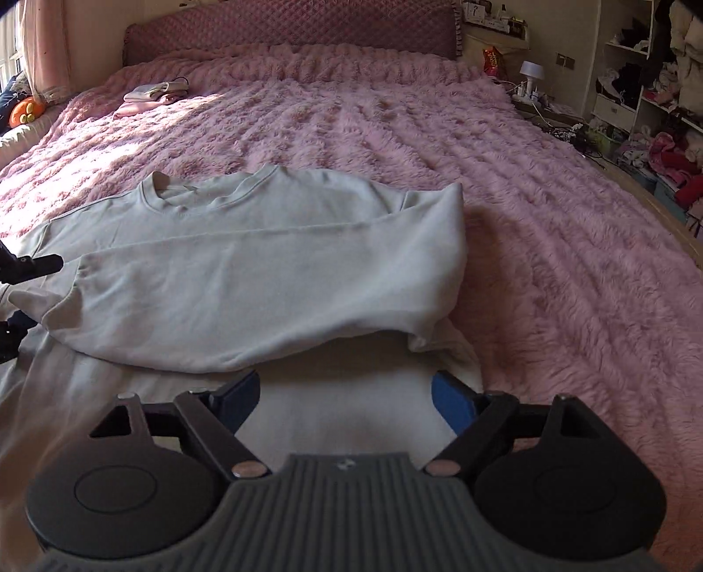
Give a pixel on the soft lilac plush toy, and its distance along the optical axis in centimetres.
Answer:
can't see any soft lilac plush toy
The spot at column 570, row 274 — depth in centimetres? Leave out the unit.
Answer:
26.8
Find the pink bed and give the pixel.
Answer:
column 549, row 220
